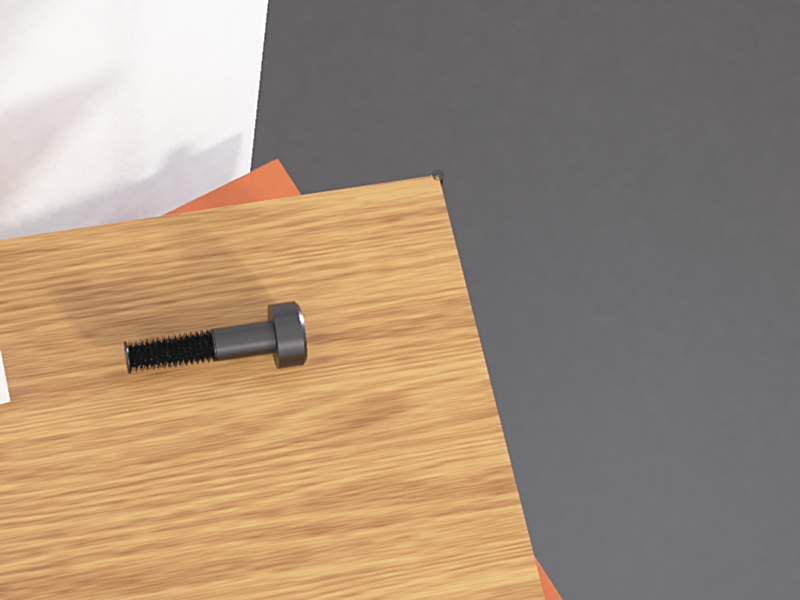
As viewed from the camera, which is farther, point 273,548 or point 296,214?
point 296,214

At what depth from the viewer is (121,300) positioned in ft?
3.764

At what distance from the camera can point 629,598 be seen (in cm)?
243.9

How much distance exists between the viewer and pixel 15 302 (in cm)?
113.9

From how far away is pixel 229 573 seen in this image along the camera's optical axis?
1.091 m

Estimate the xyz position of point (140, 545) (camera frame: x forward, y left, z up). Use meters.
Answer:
(1.091, 0.145, -0.138)

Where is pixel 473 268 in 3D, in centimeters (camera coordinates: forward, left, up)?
(259.2, -9.8, 4.2)

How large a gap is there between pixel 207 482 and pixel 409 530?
119 millimetres

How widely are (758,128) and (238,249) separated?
1.684 meters

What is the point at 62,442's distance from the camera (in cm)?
110.9

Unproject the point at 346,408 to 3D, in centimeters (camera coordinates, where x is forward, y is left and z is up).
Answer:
(113.7, 3.1, -6.3)

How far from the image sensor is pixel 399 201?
1194mm

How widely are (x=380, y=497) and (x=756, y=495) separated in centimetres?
147.8

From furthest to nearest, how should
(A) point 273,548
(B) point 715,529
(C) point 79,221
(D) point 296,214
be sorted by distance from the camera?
(B) point 715,529, (C) point 79,221, (D) point 296,214, (A) point 273,548

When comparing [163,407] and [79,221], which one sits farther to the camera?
[79,221]

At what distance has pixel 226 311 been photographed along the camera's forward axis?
3.780 ft

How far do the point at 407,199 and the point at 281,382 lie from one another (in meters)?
0.144

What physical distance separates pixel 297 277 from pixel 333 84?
60.49 inches

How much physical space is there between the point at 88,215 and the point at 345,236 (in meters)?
0.710

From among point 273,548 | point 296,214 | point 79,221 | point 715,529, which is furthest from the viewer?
point 715,529

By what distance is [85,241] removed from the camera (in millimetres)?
1159

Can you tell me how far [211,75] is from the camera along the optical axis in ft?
5.678
